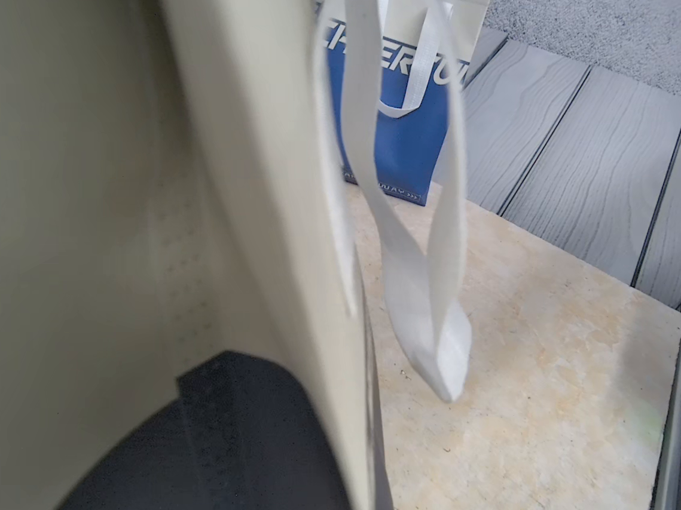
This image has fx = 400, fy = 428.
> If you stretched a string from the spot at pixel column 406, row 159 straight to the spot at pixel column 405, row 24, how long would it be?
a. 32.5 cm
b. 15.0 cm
b.
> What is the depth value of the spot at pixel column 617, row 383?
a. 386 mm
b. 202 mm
a.
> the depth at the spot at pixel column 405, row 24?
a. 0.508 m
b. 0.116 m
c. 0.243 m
a.
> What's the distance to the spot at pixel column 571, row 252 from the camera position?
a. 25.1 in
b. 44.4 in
a.
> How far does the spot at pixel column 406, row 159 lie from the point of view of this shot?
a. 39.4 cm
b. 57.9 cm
b.
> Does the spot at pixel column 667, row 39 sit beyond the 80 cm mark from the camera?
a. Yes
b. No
b.
